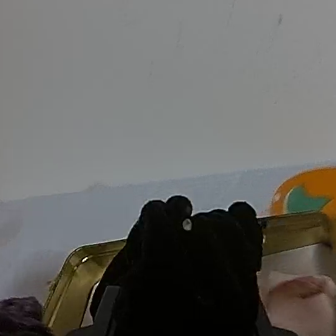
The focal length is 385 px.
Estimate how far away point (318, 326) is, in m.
0.15
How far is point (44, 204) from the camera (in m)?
0.42
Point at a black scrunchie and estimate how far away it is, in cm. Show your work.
Pixel: (183, 325)
Edge pixels: (112, 319), (254, 323)
Size in pixels = sqrt((254 - 112)^2 + (323 - 319)^2) = 142 px
Actual size ≈ 3.7 cm
Depth = focal length * actual size / size in pixels = 385 * 3.7 / 142 = 10.0 cm
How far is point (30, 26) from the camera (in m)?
0.25
